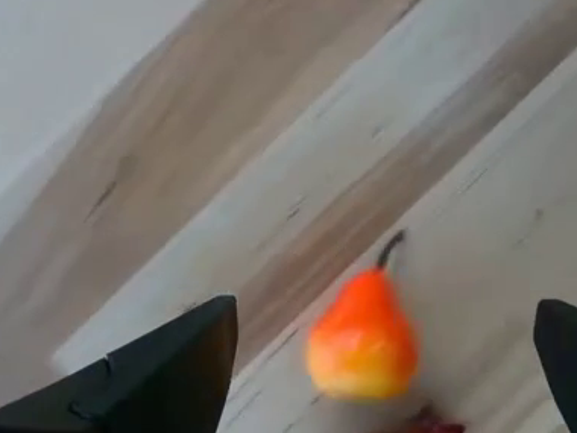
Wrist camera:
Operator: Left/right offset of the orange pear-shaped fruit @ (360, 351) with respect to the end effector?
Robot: Seen from the wrist camera, the orange pear-shaped fruit @ (360, 351) is offset from the fingertips by 0.5 cm to the left.
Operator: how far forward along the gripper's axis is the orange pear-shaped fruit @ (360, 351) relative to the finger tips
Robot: Along the tool axis, the orange pear-shaped fruit @ (360, 351) sits beyond the tool tip by 1.4 cm.
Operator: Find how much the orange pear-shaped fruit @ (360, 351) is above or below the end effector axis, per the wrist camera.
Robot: In the gripper's frame, the orange pear-shaped fruit @ (360, 351) sits relative to its pointing line, up or down, at 1.6 cm down.
